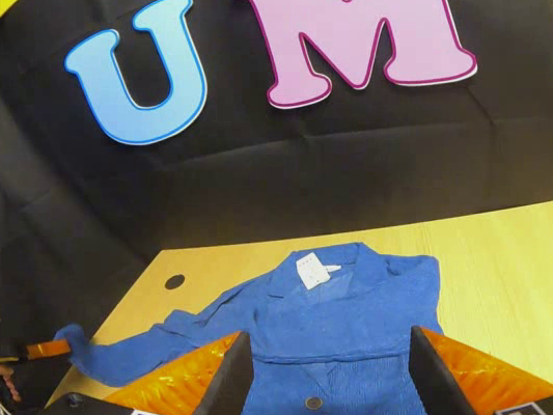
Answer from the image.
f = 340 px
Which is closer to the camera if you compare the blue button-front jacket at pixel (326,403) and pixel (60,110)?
The blue button-front jacket at pixel (326,403)
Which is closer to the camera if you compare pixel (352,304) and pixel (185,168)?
Pixel (352,304)
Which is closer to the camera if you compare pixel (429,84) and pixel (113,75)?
Pixel (429,84)
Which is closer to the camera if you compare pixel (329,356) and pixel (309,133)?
Pixel (329,356)
